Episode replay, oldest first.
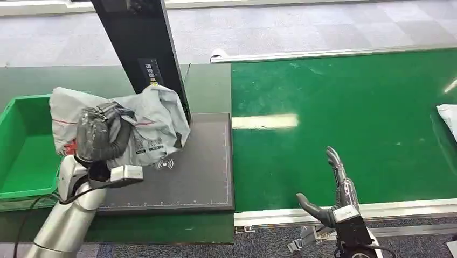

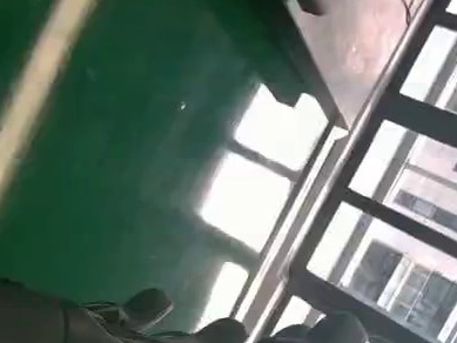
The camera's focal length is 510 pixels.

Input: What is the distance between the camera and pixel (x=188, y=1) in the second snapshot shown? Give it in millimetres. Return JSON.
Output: {"value_mm": 502}
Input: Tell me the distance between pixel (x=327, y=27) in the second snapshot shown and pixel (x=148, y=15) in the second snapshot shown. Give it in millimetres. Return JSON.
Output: {"value_mm": 238}
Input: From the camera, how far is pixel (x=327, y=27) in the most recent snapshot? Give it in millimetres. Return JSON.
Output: {"value_mm": 609}
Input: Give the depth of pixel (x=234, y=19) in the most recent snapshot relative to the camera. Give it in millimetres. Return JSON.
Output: {"value_mm": 574}
